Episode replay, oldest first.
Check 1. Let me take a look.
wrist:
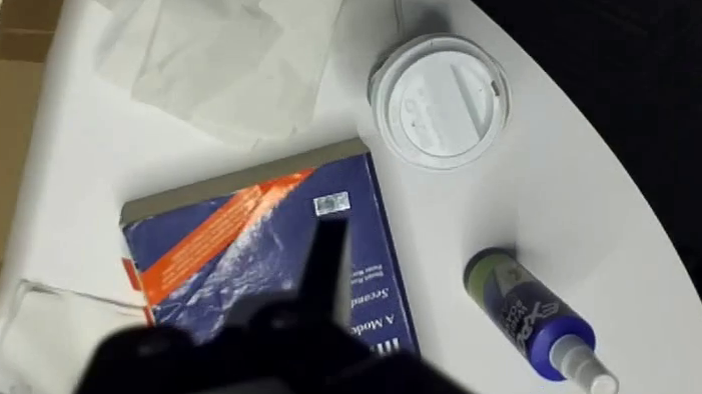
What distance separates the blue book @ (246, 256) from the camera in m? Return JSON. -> {"answer_m": 0.559}
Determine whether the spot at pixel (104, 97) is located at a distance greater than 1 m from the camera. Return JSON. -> {"answer": false}
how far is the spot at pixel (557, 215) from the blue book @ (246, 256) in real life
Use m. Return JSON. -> {"answer_m": 0.283}
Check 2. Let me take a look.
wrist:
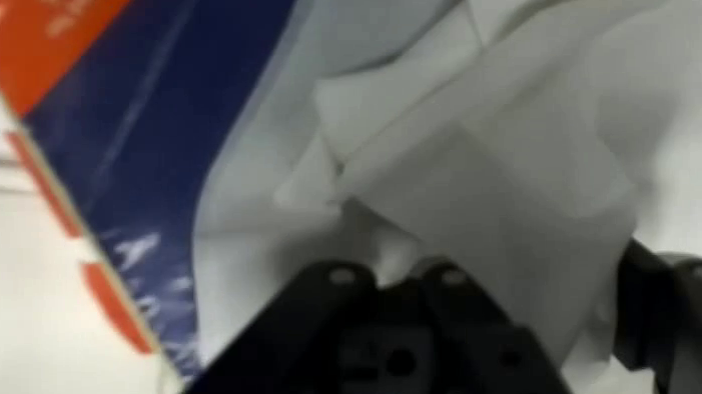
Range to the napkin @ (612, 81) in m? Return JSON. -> {"answer_m": 0.151}
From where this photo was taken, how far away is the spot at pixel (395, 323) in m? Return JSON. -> {"answer_m": 0.124}
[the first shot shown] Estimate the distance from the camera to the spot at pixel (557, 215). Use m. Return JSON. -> {"answer_m": 0.656}
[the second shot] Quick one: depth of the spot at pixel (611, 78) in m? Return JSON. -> {"answer_m": 0.151}
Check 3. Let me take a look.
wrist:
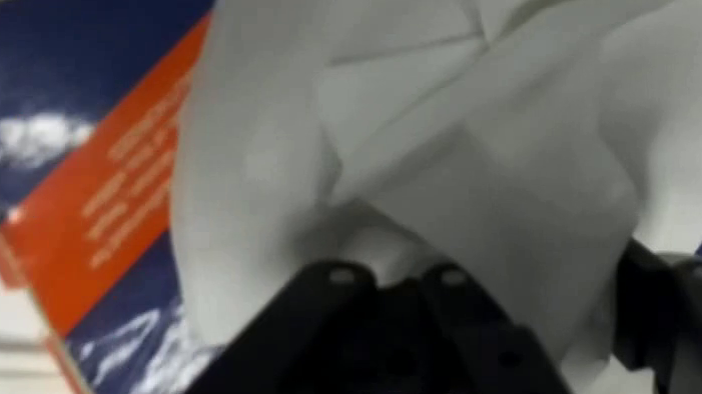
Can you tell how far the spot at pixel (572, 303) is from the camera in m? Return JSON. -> {"answer_m": 0.139}
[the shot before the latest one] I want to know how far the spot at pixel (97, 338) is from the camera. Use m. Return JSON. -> {"answer_m": 0.194}
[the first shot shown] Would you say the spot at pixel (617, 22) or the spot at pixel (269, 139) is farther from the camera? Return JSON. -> {"answer": "spot at pixel (617, 22)"}
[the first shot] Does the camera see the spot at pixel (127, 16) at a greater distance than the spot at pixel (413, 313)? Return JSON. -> {"answer": false}
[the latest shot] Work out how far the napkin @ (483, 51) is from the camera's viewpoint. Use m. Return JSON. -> {"answer_m": 0.151}
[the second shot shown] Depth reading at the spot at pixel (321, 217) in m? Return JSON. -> {"answer_m": 0.153}
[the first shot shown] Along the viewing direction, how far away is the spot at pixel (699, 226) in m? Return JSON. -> {"answer_m": 1.688}
